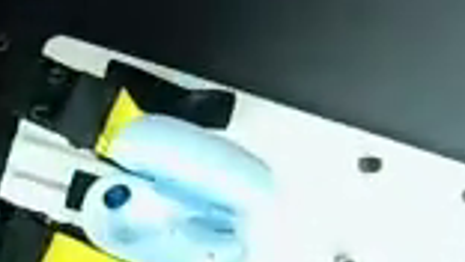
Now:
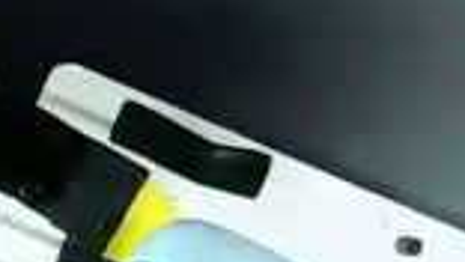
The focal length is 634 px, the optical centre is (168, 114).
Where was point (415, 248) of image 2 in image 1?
[376, 166]
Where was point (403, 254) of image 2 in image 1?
[365, 171]
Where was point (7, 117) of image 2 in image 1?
[19, 60]
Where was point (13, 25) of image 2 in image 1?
[9, 8]
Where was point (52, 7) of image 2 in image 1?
out of view
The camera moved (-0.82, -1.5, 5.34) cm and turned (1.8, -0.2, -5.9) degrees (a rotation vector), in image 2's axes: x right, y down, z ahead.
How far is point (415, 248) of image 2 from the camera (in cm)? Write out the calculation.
In image 1: (376, 166)
Lens distortion: too large to triangulate
Depth by eye ≈ 30.3 cm
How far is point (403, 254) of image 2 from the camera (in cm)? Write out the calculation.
In image 1: (365, 171)
Lens distortion: too large to triangulate
Depth by eye ≈ 30.7 cm
